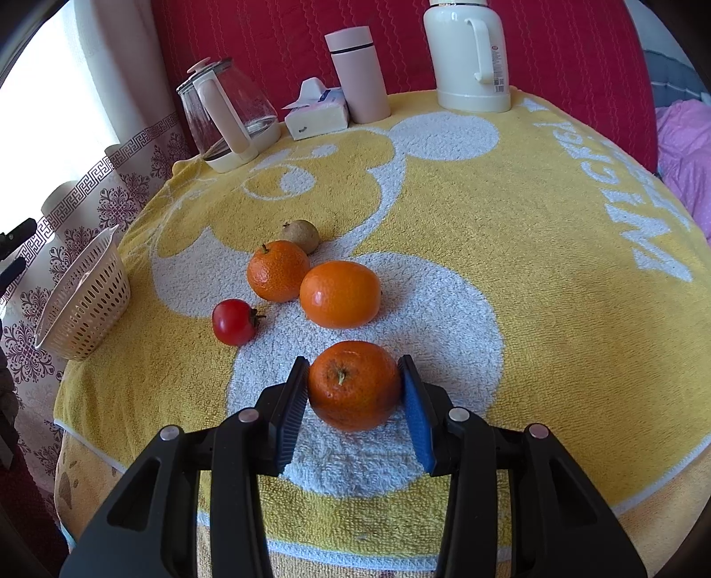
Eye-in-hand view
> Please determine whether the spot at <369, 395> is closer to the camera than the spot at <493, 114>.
yep
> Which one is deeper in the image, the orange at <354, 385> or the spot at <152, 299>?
spot at <152, 299>
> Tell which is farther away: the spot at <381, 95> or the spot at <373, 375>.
spot at <381, 95>
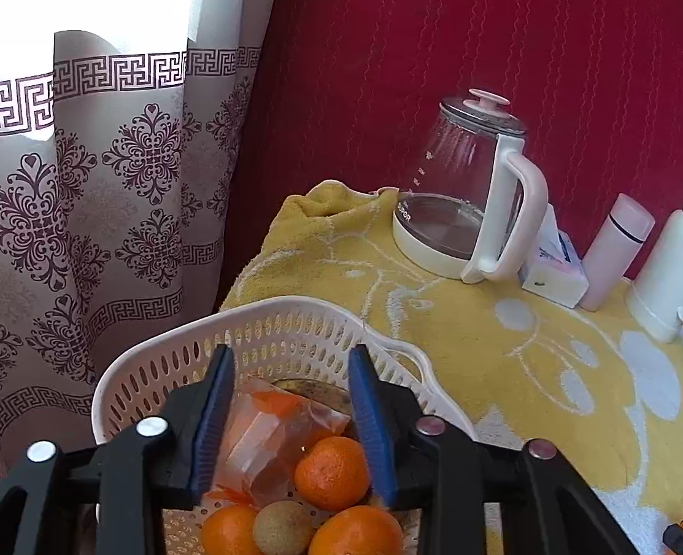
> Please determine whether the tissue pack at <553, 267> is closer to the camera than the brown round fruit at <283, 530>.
nope
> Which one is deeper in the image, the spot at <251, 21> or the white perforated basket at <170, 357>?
spot at <251, 21>
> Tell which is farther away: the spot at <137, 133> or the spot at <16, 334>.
spot at <137, 133>
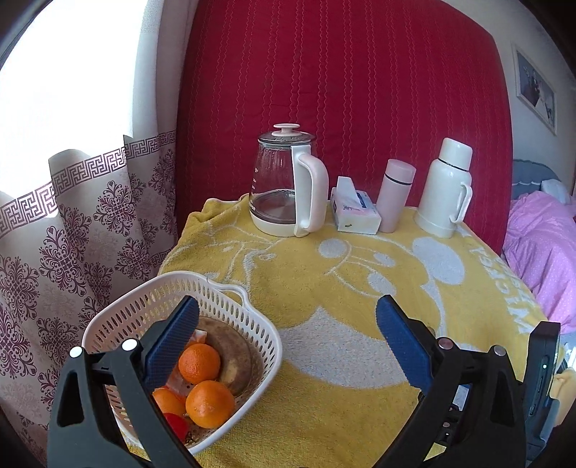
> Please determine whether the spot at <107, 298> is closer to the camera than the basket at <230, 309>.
nope
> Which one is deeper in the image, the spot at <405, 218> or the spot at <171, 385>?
spot at <405, 218>
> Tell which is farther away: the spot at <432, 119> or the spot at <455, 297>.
spot at <432, 119>
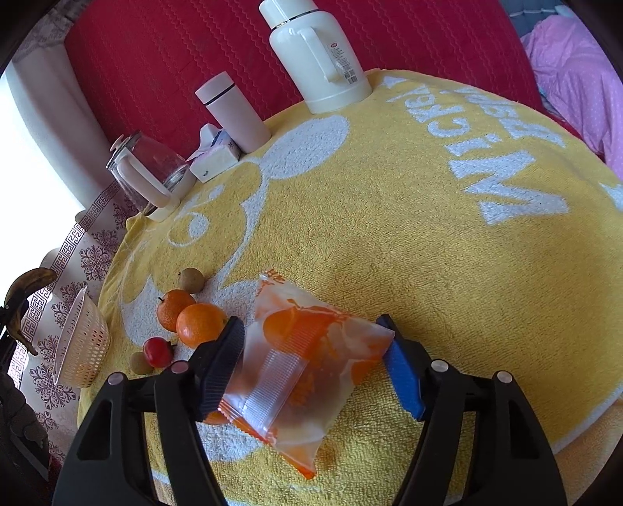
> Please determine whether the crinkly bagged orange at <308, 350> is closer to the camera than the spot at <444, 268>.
yep
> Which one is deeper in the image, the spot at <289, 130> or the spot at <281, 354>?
spot at <289, 130>
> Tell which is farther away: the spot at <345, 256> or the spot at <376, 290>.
spot at <345, 256>
